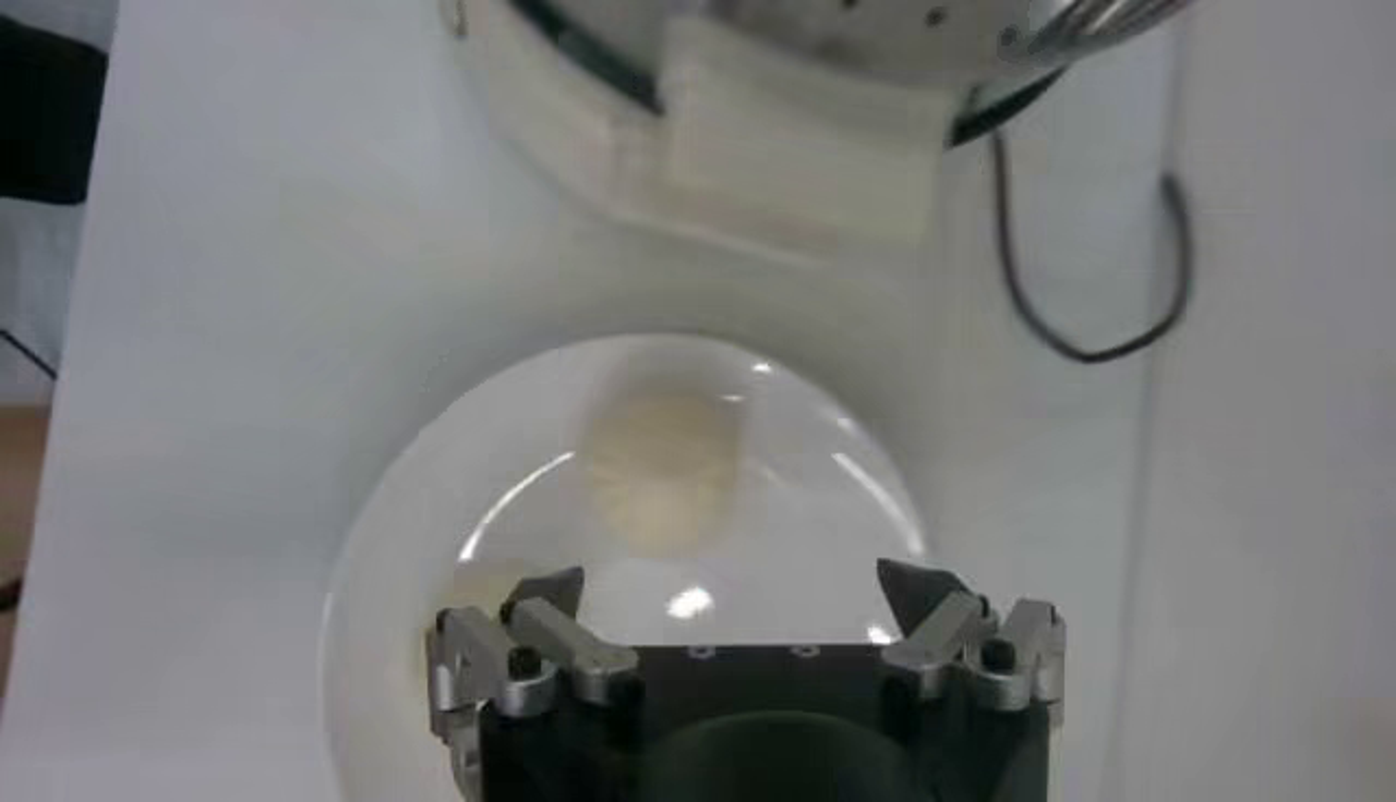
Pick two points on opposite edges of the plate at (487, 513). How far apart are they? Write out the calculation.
Physical size ≈ 28.7 cm
Edge pixels: (321, 644), (871, 439)
Size in pixels = √((871 − 321)² + (644 − 439)²) = 587 px
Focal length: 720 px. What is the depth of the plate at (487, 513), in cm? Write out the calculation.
Depth = focal length × physical size ÷ size in pixels = 720 × 28.7 ÷ 587 = 35.2 cm
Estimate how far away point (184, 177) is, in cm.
33.3
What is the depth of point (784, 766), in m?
0.12
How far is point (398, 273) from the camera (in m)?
0.35
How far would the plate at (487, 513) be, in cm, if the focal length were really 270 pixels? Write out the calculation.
Depth = focal length × physical size ÷ size in pixels = 270 × 28.7 ÷ 587 = 13.2 cm
